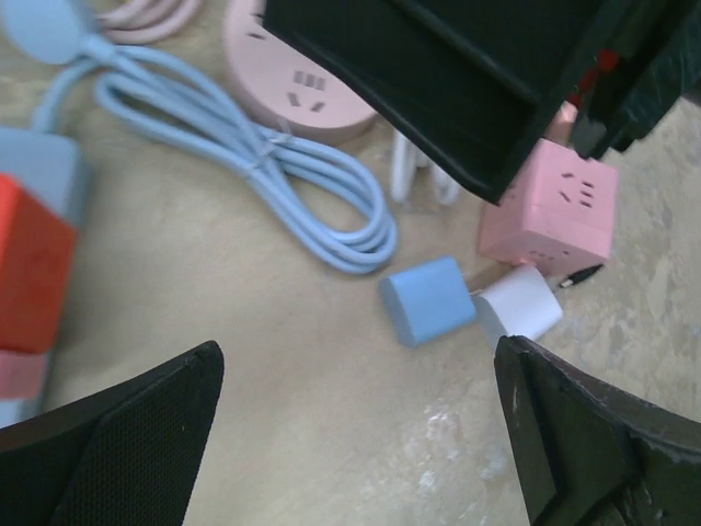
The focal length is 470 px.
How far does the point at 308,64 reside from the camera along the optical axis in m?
0.269

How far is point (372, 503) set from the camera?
256mm

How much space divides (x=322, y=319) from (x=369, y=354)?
34 mm

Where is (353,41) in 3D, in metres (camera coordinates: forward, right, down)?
(0.112, 0.001, -0.052)

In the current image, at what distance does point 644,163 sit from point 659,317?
12.3cm

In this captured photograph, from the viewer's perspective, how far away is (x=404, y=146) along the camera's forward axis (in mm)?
267

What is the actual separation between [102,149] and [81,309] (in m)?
0.087

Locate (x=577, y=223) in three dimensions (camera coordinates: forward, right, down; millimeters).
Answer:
(255, 128, -23)

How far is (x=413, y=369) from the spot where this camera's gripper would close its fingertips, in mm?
138

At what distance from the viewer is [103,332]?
0.808 ft

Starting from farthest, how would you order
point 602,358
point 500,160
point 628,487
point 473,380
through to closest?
point 602,358
point 473,380
point 500,160
point 628,487

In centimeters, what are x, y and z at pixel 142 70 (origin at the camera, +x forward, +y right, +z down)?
(24.9, -10.5, -9.8)

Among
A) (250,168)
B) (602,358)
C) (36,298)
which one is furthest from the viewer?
(602,358)

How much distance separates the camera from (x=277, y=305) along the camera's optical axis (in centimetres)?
26.8

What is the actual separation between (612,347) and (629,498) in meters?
0.282

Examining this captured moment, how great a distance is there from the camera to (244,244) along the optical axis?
271mm

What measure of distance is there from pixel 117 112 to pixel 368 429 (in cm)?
21.2

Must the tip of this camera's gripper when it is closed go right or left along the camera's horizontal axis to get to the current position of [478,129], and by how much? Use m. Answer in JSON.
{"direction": "right", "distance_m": 0.024}

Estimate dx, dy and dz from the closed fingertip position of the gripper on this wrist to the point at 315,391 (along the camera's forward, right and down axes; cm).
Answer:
(11.4, -2.4, 4.6)

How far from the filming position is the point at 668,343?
324 millimetres

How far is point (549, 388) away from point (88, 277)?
0.232 meters

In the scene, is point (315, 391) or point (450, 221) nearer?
point (315, 391)

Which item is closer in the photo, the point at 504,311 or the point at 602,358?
the point at 504,311

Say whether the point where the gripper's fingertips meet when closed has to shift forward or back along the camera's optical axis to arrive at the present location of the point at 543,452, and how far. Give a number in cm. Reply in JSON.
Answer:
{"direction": "back", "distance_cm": 4.3}

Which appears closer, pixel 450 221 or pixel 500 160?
pixel 500 160

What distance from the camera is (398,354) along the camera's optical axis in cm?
27.7

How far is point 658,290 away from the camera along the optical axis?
1.089ft
